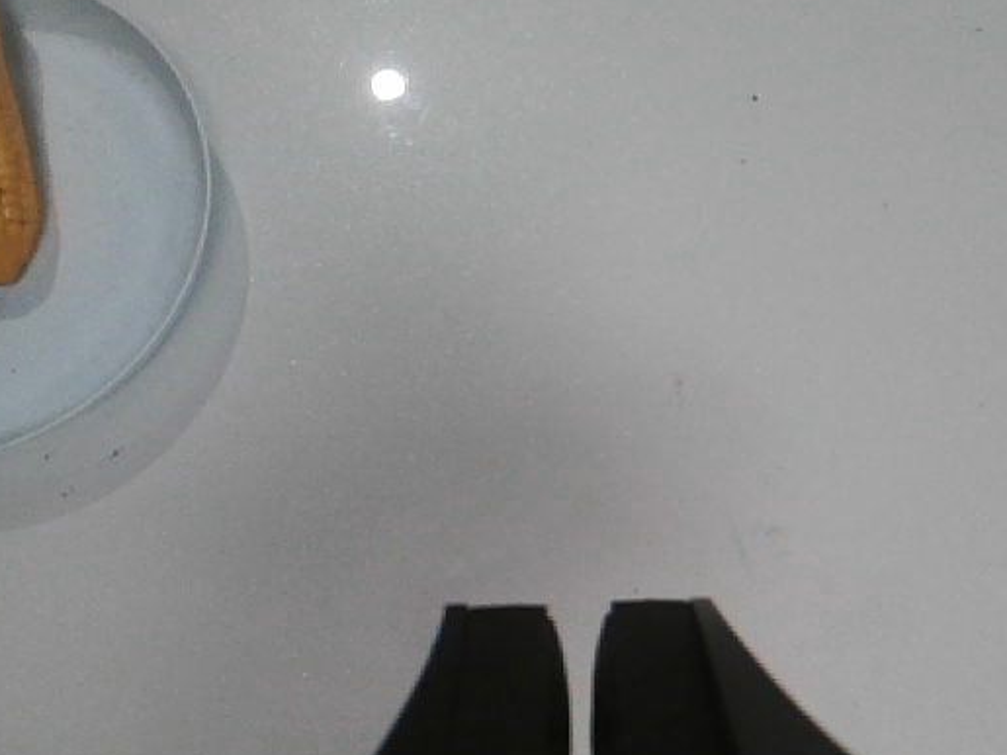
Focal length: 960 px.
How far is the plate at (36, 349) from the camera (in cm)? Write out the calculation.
Real size: about 16.2 cm
Edges: (40, 433), (119, 16)
Size in pixels = sqrt((119 - 40)^2 + (433 - 16)^2) = 424 px
Distance from the camera = focal length * real size / size in pixels = 960 * 16.2 / 424 = 36.7 cm
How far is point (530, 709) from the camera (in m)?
0.090
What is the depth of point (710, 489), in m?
0.340
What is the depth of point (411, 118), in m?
0.369
